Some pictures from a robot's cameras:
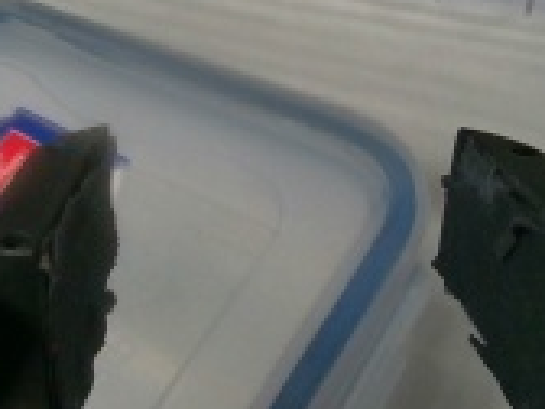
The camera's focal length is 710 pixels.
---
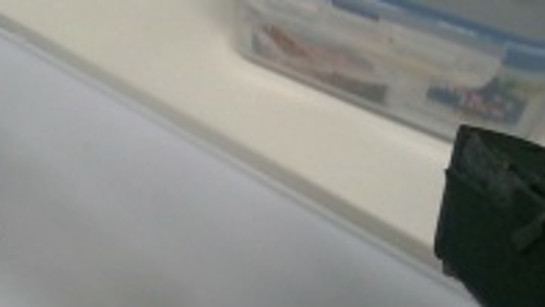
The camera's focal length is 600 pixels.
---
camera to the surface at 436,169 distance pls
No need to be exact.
21 cm.

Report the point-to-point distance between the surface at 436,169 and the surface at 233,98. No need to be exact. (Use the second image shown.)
7 cm.

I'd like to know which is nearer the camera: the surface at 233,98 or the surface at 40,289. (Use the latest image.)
The surface at 40,289.

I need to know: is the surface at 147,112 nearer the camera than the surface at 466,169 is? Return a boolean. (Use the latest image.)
False

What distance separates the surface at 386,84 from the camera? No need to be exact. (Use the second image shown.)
21 cm.

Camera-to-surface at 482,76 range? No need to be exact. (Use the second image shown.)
18 cm.

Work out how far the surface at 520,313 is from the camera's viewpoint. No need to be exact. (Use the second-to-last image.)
9 cm.

